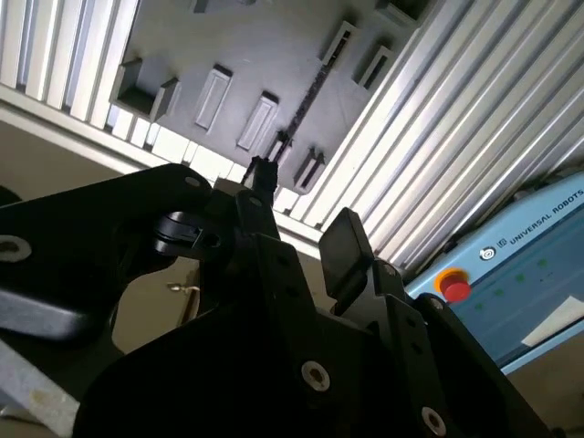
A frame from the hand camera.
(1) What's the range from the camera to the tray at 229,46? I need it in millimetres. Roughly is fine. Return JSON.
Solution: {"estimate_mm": 307}
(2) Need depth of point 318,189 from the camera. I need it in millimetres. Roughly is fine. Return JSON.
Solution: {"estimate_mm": 384}
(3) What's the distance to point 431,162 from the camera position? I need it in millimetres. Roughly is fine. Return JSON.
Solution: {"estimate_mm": 369}
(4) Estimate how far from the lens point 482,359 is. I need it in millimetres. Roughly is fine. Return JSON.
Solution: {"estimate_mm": 97}
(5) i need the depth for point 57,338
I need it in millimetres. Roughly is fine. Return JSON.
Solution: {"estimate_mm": 63}
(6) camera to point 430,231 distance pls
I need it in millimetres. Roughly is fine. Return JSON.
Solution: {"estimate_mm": 411}
